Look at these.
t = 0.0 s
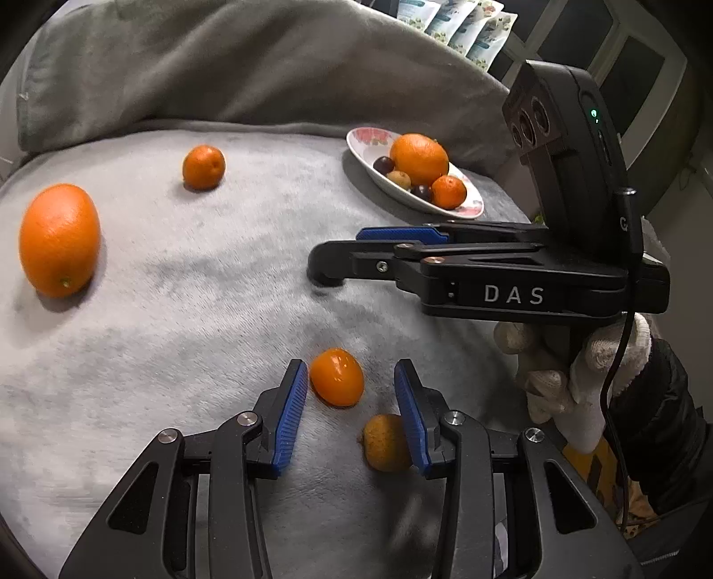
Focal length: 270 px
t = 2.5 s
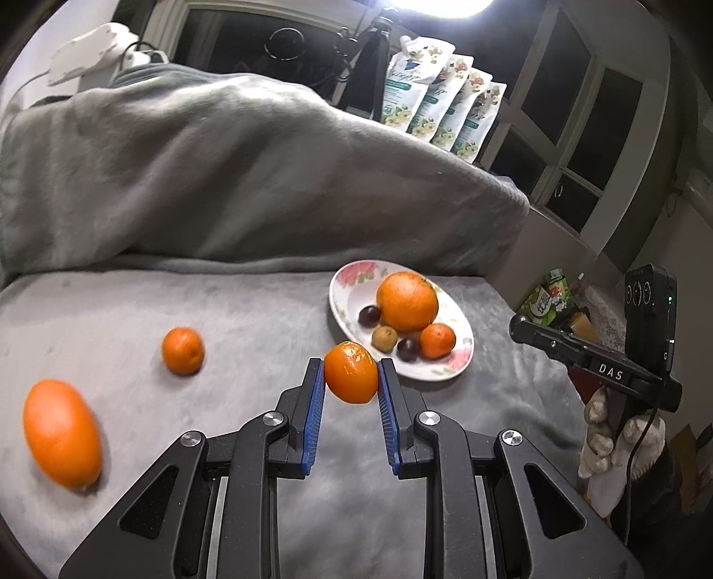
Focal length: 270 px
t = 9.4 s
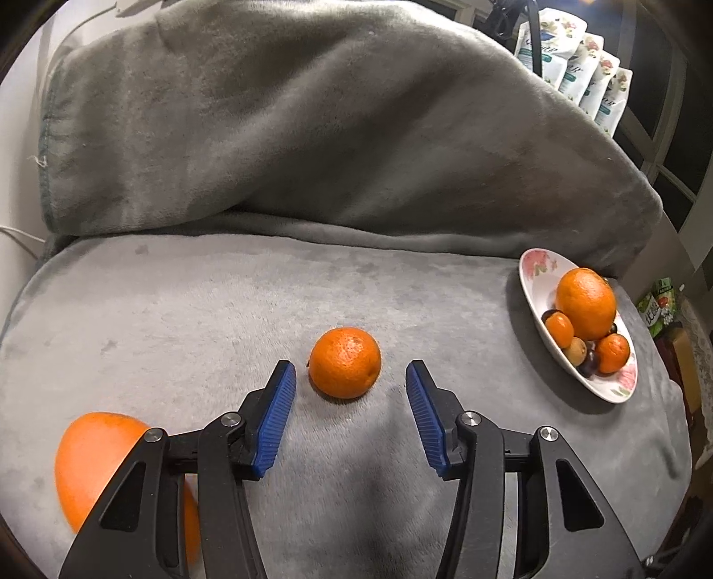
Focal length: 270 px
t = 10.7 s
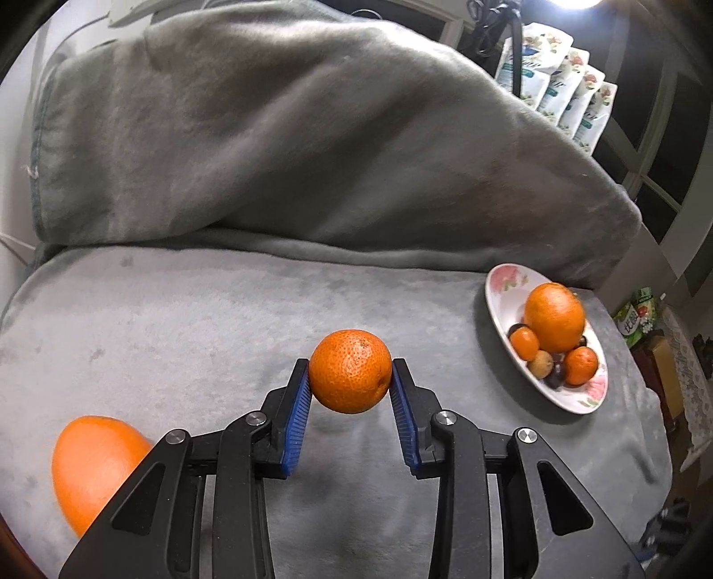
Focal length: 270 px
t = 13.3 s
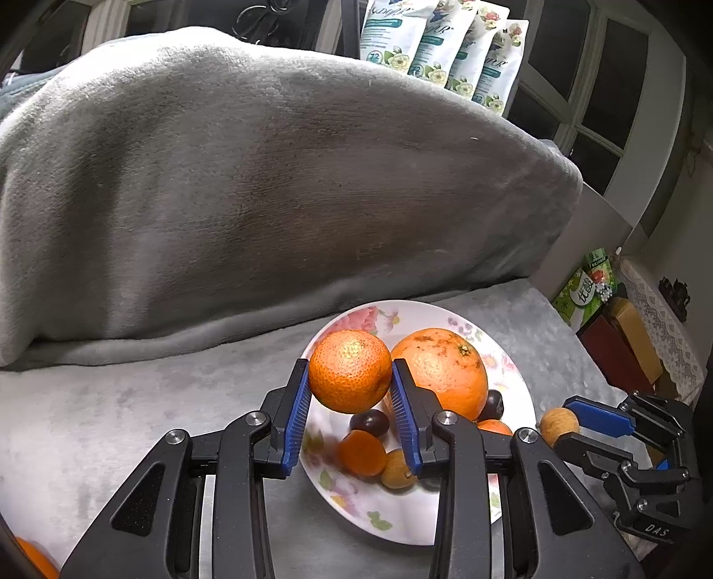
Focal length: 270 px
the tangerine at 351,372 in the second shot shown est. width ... 23 mm
